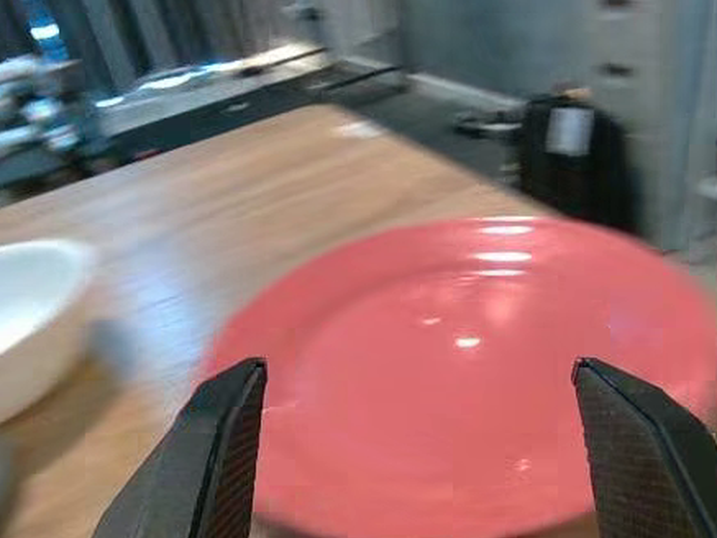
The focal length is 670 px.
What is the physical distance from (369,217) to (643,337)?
210mm

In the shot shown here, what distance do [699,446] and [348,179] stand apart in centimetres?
42.4

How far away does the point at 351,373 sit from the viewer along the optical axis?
0.276 metres

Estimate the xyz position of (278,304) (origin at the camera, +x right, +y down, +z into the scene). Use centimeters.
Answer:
(-3.8, 1.7, 31.3)

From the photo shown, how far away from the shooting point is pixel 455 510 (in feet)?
0.628

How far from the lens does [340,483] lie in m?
0.211

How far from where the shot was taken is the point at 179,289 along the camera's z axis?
0.389m

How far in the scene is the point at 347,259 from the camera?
1.116 feet

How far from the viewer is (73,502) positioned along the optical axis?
24.6cm

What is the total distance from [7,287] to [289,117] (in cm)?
39.0

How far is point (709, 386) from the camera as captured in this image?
21.5 cm

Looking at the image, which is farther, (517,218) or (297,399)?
(517,218)

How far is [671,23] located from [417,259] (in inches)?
41.27

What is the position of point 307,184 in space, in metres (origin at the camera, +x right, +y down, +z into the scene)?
(-0.038, -0.064, 0.503)

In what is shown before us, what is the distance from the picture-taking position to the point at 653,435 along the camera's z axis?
8.1 cm

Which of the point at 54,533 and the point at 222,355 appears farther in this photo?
the point at 222,355

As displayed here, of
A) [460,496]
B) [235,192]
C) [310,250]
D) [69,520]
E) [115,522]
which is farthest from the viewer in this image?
[235,192]

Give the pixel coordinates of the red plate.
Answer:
[463,378]
